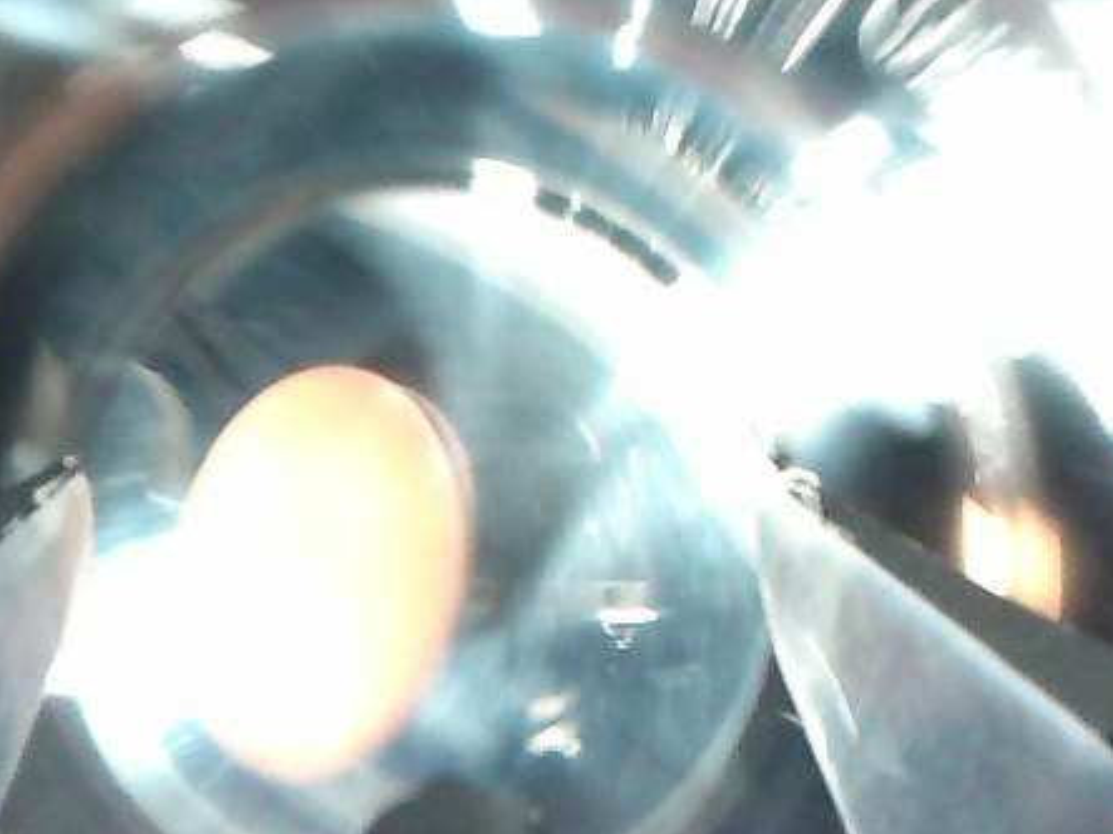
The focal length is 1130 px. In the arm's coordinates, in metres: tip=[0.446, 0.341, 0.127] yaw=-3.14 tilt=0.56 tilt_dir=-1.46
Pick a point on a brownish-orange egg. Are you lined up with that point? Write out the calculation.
Brownish-orange egg: pixel (327, 503)
Going straight down, the gripper lands at: (465, 488)
Error right in the picture ≈ -0.026 m
Error up in the picture ≈ -0.003 m
Picture right, in the arm's axes = (cos(yaw), sin(yaw)) = (cos(-3.14), sin(-3.14)) = (-1.000, -0.002)
Picture up, in the arm's axes = (-sin(yaw), cos(yaw)) = (0.002, -1.000)
Move = error right × picture right + error up × picture up = -0.026 × (-1.000, -0.002) + (-0.003) × (0.002, -1.000) = (0.026, 0.003) m
New position = tip + move = (0.446, 0.341) + (0.026, 0.003) = (0.472, 0.344) m
Distance to move = √(0.026² + 0.003²) = 0.026 m
Lined up (within 0.02 m)? 0.026 ≥ 0.02, so no
